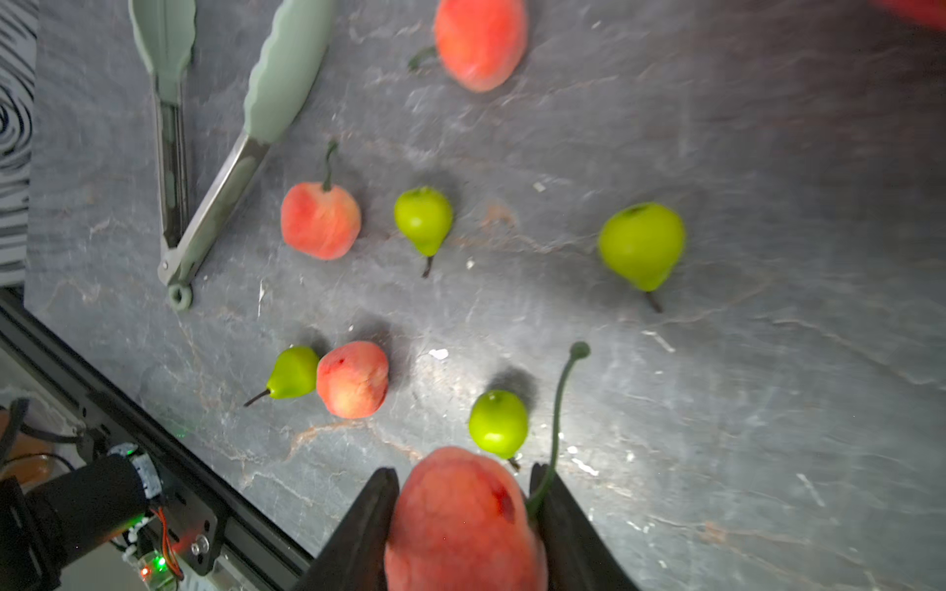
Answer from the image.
- Turning the photo upside down by flipping it top to bottom, on which side would the green pear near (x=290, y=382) appear, left or right?
- Left
- If this photo were cut into a left photo and a right photo, which one, left or right, would the green pear mostly be missing from?
- Right
